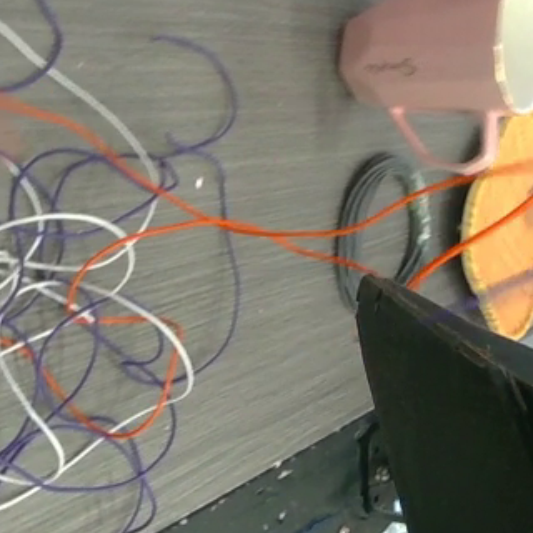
Measured along the approach axis, the fingertips are short of the pink-handled mug at (467,45) by 216 mm.
With respect to the fingers, the pink-handled mug at (467,45) is located on the right.
